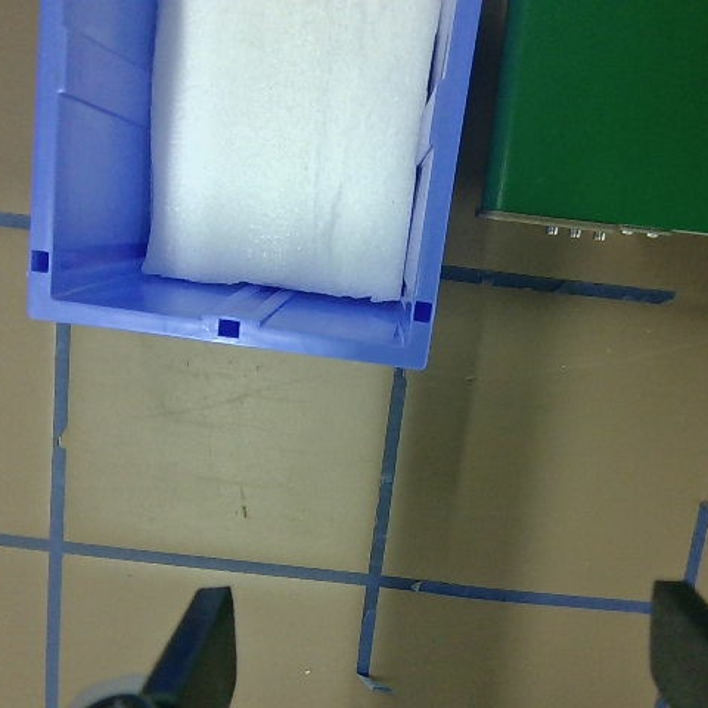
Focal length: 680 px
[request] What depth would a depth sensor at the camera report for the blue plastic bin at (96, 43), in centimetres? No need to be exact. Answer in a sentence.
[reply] The blue plastic bin is at a depth of 35 centimeters.
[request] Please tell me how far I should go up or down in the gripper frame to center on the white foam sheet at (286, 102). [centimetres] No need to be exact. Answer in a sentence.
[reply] In the gripper's own frame, the white foam sheet's up/down displacement from the approach line is 19 centimeters up.
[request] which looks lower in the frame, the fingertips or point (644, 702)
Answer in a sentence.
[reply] Point (644, 702) is lower in the frame.
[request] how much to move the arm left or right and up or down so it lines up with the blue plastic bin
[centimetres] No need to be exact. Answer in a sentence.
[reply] Lining the jaws up with the blue plastic bin requires a translation of 16 centimeters left and 20 centimeters up.
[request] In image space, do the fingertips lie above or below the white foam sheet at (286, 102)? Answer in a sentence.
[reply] In the shot, the fingertips are below the white foam sheet at (286, 102).
